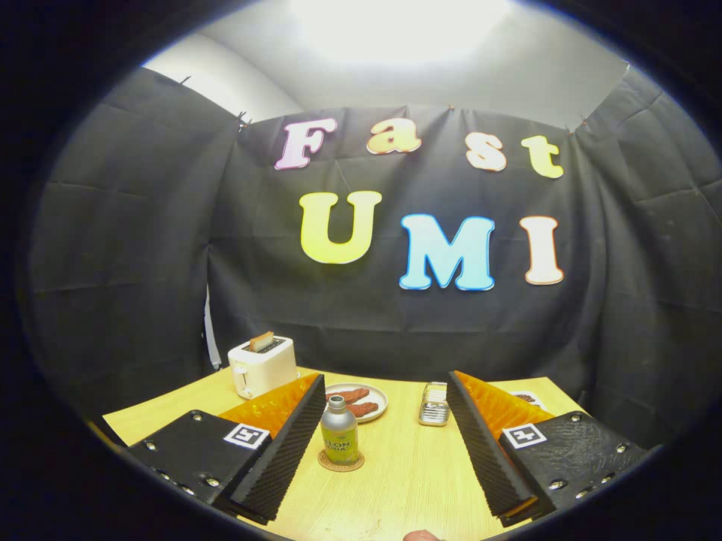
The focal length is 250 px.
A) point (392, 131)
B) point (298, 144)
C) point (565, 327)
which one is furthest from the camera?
point (298, 144)

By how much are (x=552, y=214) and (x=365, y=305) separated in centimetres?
82.2

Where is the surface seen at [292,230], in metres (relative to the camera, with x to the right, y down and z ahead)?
(-0.289, -0.193, 0.990)

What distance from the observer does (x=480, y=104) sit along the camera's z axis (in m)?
1.116

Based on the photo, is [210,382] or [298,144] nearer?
[210,382]

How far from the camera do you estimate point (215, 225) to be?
1.131 metres

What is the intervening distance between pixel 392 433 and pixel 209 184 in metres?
1.443

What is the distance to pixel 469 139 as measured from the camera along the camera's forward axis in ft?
2.743

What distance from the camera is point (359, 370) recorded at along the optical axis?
2.799 ft

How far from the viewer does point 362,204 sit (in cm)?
91.6

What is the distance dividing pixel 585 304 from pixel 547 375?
34.2 centimetres

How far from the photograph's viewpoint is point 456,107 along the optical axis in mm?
857

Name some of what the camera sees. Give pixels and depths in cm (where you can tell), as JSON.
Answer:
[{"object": "toaster", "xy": [261, 365], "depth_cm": 56.1}, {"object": "plate", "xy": [358, 402], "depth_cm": 57.0}, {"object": "coaster", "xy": [343, 468]}, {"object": "cup", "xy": [435, 405], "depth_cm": 46.6}]

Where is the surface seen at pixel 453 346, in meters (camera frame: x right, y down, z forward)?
(0.314, 0.297, 0.764)

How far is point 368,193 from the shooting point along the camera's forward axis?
0.916 meters

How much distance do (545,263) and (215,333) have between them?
1.521m

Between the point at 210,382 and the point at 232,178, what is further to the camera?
the point at 232,178

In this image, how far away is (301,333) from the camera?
93.7 cm
